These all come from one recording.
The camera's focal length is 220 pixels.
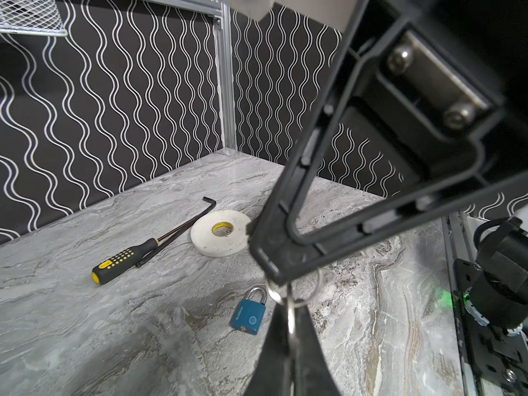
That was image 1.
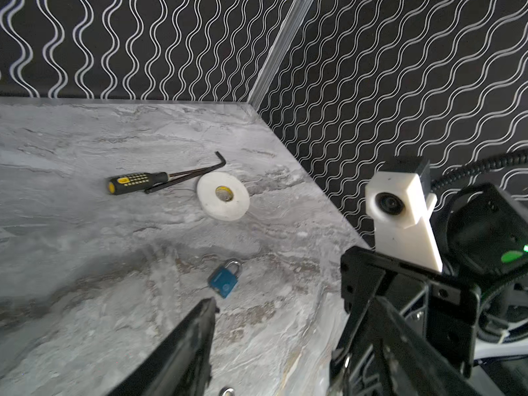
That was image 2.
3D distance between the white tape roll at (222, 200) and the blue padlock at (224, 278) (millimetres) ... 167
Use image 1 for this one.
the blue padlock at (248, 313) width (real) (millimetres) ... 37
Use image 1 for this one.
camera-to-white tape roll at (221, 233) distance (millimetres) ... 447
